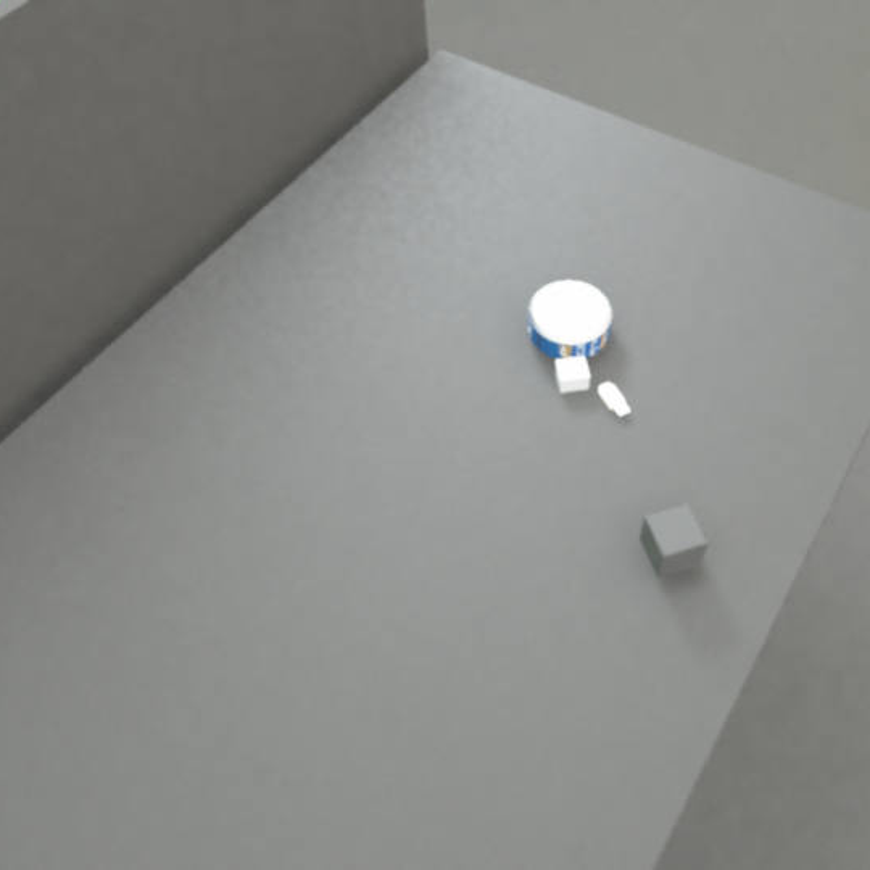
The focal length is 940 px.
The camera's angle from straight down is 35°.
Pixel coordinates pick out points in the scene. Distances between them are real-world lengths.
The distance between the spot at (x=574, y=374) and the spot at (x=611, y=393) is 4.1 cm.
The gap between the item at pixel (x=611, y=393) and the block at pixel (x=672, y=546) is 12.9 cm.
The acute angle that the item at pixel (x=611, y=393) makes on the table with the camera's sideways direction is 65°.
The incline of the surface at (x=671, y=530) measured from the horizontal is 0°.
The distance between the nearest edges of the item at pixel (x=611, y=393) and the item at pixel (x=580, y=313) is 3.9 cm.
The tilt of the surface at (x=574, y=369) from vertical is 89°.
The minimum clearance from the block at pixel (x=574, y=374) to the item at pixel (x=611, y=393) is 1.1 cm.
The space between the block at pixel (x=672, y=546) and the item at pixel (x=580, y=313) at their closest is 20.8 cm.
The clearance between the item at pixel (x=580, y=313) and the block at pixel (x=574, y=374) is 0.8 cm.
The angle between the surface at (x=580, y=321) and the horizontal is 0°.
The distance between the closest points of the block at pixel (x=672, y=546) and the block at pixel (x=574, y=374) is 17.4 cm.
